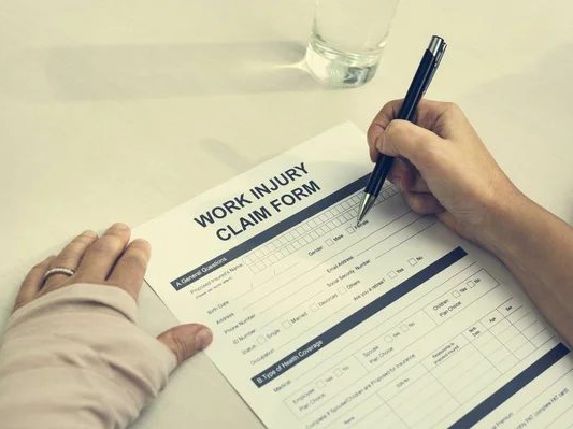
**In this picture, how far from the camera is the pen clip at (438, 58)? Give it in cm.**
65.9 cm

**Looking at this photo, what's the depth of the black pen at (403, 114)? Give it in cm.**
67.8 cm

**Would you say the spot at pixel (266, 238) sits under 40 cm away from the camera?**
no

**the spot at pixel (131, 47) further than 30 cm from cam**
yes

**Quick one: depth of the spot at pixel (177, 358)? Give it in cm.**
60.6 cm

**Estimate how far the spot at pixel (266, 238) lies from the pen clip at (438, 58) in the physical scene. Give it in cm.**
16.1 cm

**distance camera the spot at pixel (160, 331)
Give it in cm.**
62.1 cm

